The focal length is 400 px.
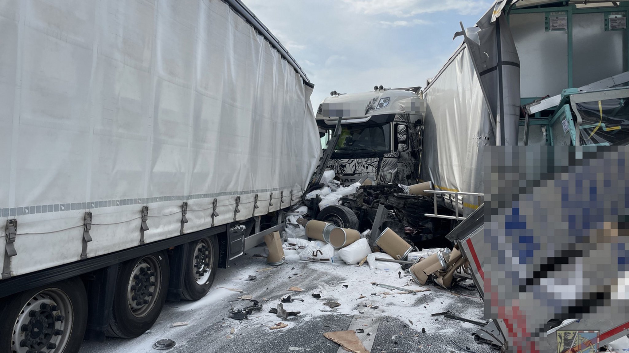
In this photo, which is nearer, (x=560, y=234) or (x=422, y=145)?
(x=560, y=234)

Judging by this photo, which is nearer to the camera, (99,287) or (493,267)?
(493,267)

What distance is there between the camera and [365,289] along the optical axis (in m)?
5.95

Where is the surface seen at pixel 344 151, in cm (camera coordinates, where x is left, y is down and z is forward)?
(-88, -75, 1191)

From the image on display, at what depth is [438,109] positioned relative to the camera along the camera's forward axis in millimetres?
9836

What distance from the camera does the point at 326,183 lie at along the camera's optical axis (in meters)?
11.2

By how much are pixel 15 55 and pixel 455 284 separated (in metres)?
5.85

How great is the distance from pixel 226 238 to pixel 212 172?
1.27 meters

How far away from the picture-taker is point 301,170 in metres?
10.1

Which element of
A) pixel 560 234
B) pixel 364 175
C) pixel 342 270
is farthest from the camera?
pixel 364 175

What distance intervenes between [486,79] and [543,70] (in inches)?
50.1

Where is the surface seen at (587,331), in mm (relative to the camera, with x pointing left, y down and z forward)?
(-1626, 924, 2389)

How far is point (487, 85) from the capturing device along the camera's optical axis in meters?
6.12

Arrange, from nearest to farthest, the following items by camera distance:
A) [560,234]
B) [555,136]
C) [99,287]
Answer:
1. [560,234]
2. [99,287]
3. [555,136]

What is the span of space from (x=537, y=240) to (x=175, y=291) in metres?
4.09

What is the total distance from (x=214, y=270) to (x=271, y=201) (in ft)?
7.35

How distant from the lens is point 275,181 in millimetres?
8047

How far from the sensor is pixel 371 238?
340 inches

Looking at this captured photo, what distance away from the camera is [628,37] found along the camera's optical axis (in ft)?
20.7

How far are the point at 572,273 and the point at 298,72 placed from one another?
315 inches

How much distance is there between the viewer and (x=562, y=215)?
7.49ft

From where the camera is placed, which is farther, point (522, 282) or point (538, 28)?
point (538, 28)

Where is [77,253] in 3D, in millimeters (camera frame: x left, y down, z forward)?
(1819, 593, 3074)
